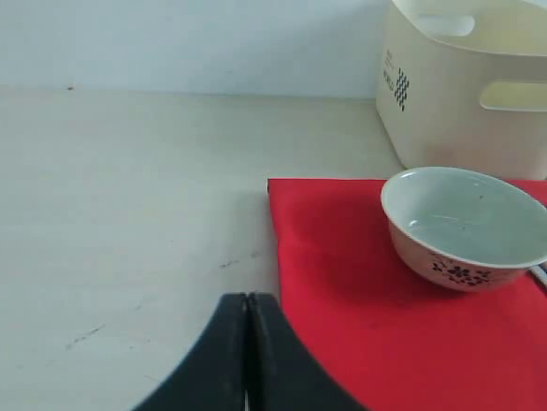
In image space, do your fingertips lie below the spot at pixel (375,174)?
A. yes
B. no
A
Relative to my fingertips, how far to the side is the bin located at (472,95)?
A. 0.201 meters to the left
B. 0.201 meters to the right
B
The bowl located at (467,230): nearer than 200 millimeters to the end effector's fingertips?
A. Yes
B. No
B
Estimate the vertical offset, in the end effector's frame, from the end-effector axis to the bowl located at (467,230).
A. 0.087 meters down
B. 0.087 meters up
A
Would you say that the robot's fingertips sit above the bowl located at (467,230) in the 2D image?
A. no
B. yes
A
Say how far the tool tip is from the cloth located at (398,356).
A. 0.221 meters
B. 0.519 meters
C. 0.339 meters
A
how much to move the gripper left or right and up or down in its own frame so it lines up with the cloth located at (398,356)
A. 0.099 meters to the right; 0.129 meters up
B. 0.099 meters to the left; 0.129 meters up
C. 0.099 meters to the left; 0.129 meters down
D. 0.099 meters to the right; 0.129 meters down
D
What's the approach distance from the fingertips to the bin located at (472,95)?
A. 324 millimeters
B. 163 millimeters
A
